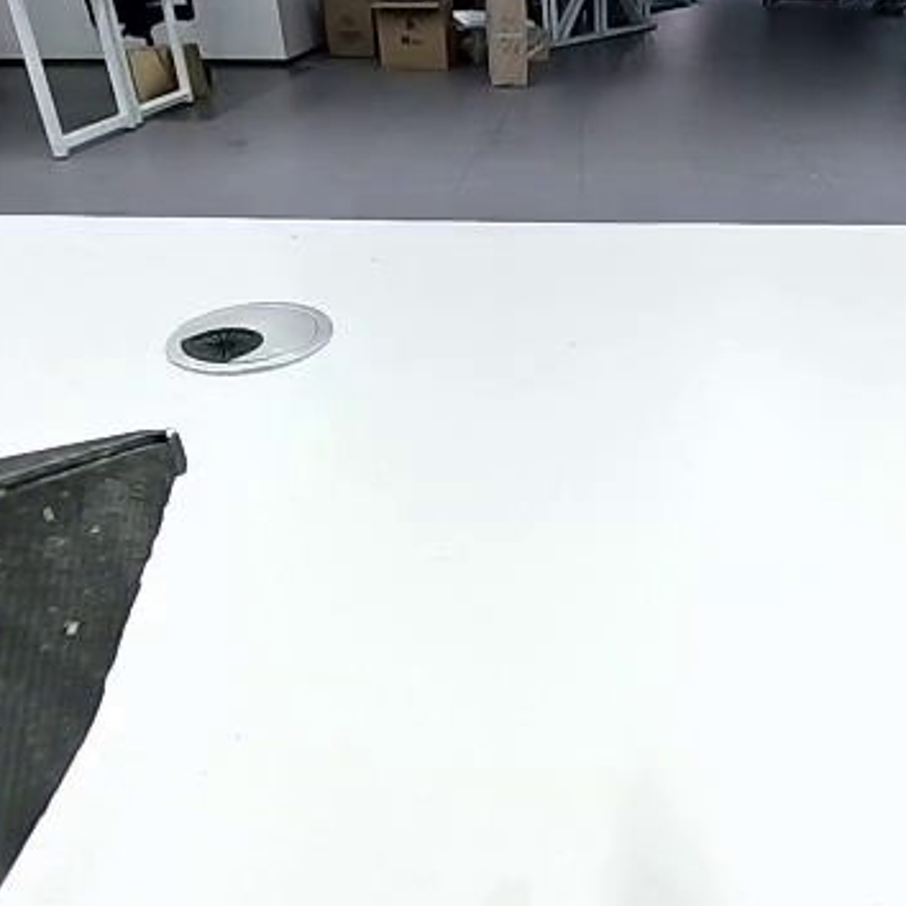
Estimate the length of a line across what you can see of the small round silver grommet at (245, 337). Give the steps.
True size ≈ 7.9 cm
Edges: (166, 346), (332, 329)
Size in the image = √((332 - 166)² + (346 - 329)²) = 167 px
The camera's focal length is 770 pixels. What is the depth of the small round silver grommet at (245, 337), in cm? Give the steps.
Depth = focal length · true size / size in the image = 770 · 7.9 / 167 = 36.4 cm
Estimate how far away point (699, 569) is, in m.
0.255
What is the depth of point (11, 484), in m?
0.070
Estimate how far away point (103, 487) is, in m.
0.084
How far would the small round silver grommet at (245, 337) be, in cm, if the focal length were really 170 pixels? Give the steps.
Depth = focal length · true size / size in the image = 170 · 7.9 / 167 = 8.0 cm
